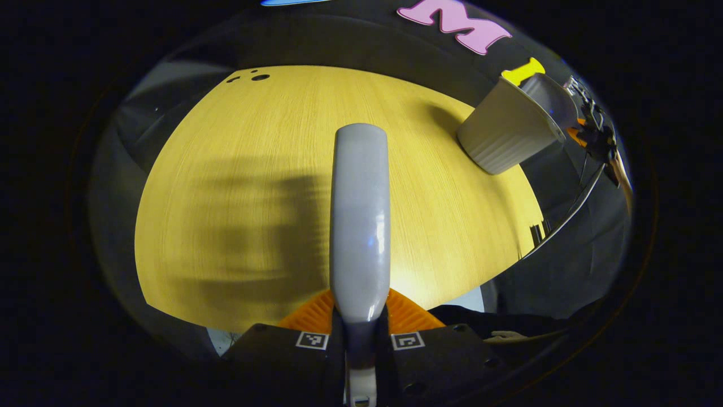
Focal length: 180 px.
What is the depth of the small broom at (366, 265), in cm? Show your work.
Physical size ≈ 3.2 cm
Edge pixels: (330, 265), (390, 265)
Apparent size = 390 - 330 = 60 px
Distance from the camera = focal length * physical size / apparent size = 180 * 3.2 / 60 = 9.6 cm
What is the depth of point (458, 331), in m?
0.061
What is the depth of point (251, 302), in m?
0.140
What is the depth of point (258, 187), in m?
0.192
